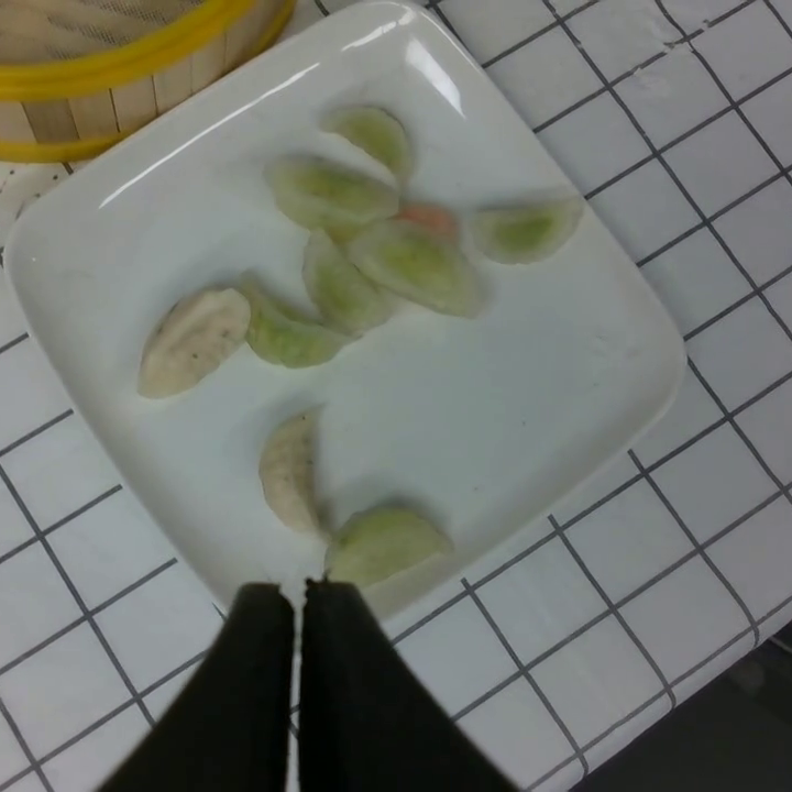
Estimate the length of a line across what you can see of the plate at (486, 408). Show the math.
Physical size: about 23.2 cm
Opposite edges: (192, 99), (495, 545)
Apparent size = sqrt((495 - 192)^2 + (545 - 99)^2) = 539 px
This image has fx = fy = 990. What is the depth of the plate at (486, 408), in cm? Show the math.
Depth = focal length * physical size / apparent size = 990 * 23.2 / 539 = 42.6 cm
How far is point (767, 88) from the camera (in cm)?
48.1
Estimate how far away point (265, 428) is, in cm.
42.5
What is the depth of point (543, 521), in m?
0.43
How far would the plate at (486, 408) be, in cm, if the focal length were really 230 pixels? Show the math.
Depth = focal length * physical size / apparent size = 230 * 23.2 / 539 = 9.9 cm
